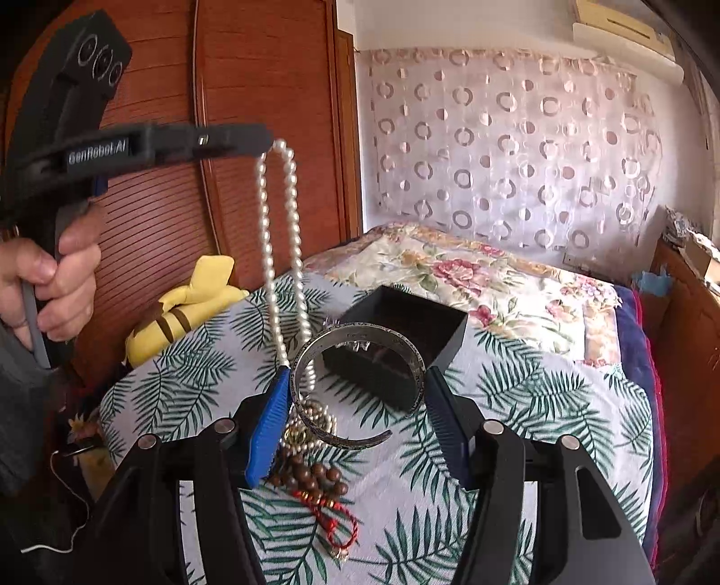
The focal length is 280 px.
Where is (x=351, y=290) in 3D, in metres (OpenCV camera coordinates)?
(-0.013, -0.023, 0.487)

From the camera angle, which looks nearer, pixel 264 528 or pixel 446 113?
pixel 264 528

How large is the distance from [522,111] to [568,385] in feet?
6.22

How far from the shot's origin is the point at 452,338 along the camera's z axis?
27.9cm

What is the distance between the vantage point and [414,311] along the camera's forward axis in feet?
1.17

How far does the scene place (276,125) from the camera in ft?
2.96

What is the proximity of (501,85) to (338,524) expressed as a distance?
219.2cm

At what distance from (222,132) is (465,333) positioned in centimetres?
36.3

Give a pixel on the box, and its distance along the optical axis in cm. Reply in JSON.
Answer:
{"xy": [432, 329], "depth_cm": 34.2}

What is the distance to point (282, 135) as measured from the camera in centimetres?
94.2

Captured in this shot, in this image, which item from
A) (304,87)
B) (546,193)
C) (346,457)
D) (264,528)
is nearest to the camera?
(264,528)

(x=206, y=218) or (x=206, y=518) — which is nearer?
(x=206, y=518)

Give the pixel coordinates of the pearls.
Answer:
[294, 253]

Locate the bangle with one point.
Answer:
[360, 338]

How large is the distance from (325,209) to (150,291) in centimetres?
88.5

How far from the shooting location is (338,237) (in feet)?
4.76

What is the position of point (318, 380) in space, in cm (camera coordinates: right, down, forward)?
(-4.8, 9.1, 31.7)

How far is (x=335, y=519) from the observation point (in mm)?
179

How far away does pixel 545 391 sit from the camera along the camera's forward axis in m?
0.26

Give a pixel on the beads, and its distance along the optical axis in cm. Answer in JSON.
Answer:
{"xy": [311, 477], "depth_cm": 19.8}

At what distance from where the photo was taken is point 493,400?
26.8 cm
